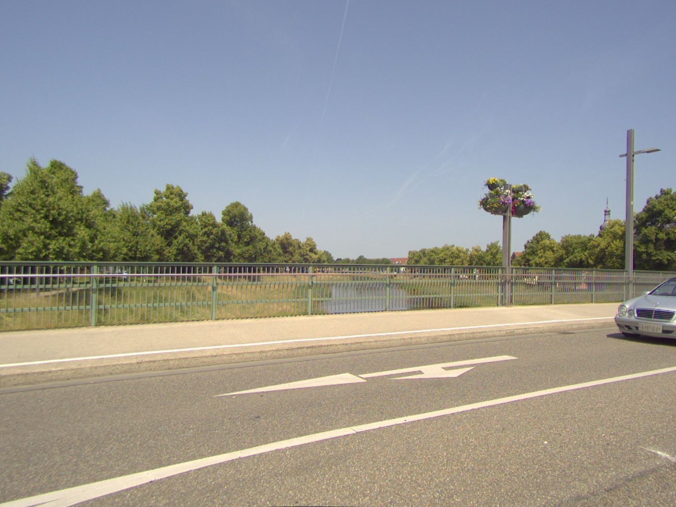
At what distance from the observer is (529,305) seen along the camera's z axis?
1378 centimetres

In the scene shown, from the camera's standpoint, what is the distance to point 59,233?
25.4 m

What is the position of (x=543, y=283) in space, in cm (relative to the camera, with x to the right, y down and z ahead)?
(743, 105, 1555)

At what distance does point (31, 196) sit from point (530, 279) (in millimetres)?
27099

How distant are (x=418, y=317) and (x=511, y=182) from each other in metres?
7.26

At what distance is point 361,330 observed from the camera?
8317 mm

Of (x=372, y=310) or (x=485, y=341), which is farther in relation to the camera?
(x=372, y=310)

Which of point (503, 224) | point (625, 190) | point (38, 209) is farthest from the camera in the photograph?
point (38, 209)

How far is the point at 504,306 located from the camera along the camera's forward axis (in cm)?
1336

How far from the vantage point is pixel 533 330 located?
9.92 meters

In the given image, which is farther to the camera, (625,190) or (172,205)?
(172,205)

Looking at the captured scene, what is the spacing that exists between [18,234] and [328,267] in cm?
2210

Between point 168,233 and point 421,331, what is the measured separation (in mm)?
63898

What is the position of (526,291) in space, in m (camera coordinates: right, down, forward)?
(6.65, 1.29, 15.08)

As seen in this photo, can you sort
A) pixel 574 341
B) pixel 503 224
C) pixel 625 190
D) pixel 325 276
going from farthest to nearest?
pixel 625 190 → pixel 503 224 → pixel 325 276 → pixel 574 341

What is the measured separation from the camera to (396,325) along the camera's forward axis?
9.09 meters

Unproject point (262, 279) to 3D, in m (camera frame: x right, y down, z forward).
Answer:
(-1.87, 0.62, 10.14)

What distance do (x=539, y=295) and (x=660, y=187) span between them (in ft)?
272

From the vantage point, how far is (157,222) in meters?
62.2

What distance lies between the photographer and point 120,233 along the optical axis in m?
43.5

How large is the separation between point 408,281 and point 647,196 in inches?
3480

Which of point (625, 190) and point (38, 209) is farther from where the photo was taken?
point (38, 209)

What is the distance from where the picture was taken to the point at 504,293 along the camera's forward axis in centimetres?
1445
